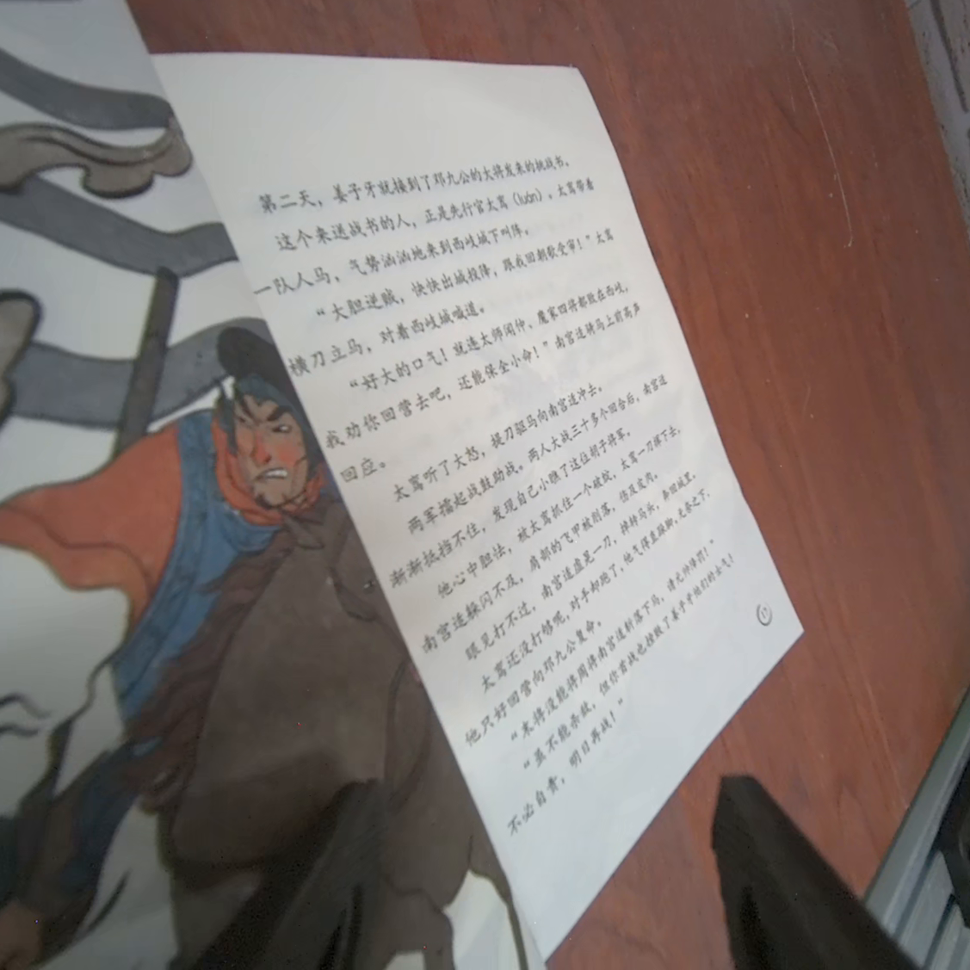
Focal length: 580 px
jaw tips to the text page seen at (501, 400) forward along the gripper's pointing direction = 9.6 centimeters
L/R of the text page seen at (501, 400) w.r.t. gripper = Left
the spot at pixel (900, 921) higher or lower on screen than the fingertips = Lower
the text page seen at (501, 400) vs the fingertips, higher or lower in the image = Higher
